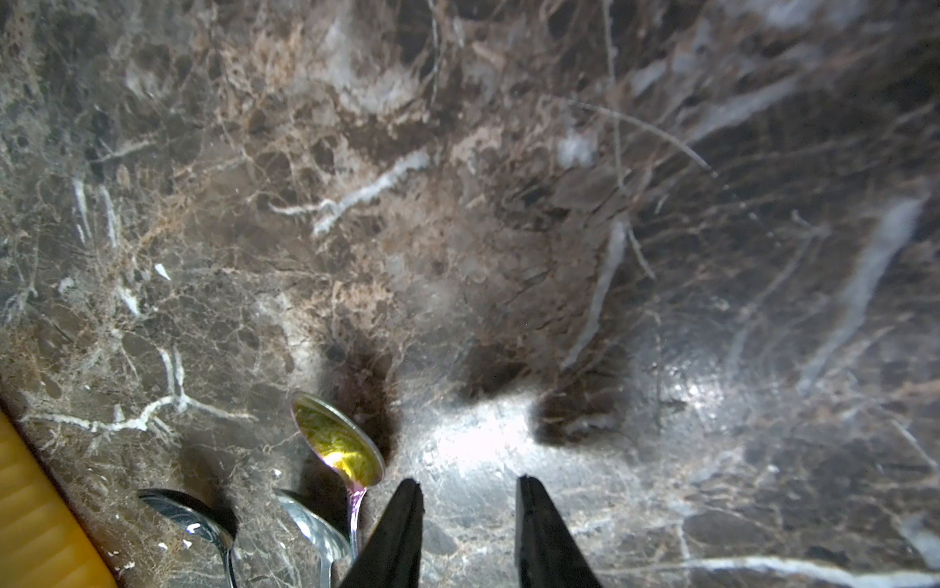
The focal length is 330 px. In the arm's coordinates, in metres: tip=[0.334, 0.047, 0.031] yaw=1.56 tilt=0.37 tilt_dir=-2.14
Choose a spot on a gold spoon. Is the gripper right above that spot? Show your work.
Gold spoon: at (339, 442)
Spot straight below the gripper: (486, 443)
Gap right in the picture ~ -0.055 m
Gap up in the picture ~ -0.006 m
Picture right, in the arm's axes = (cos(yaw), sin(yaw)) = (cos(1.56), sin(1.56)) = (0.011, 1.000)
Picture up, in the arm's axes = (-sin(yaw), cos(yaw)) = (-1.000, 0.011)
Move = gap right * picture right + gap up * picture up = -0.055 * (0.011, 1.000) + (-0.006) * (-1.000, 0.011) = (0.005, -0.055) m
Target = tip + move = (0.334, 0.047) + (0.005, -0.055) = (0.339, -0.008) m
Distance to move = sqrt(0.005**2 + (-0.055)**2) = 0.055 m
Lined up (within 0.02 m)? 0.055 >= 0.02, so no
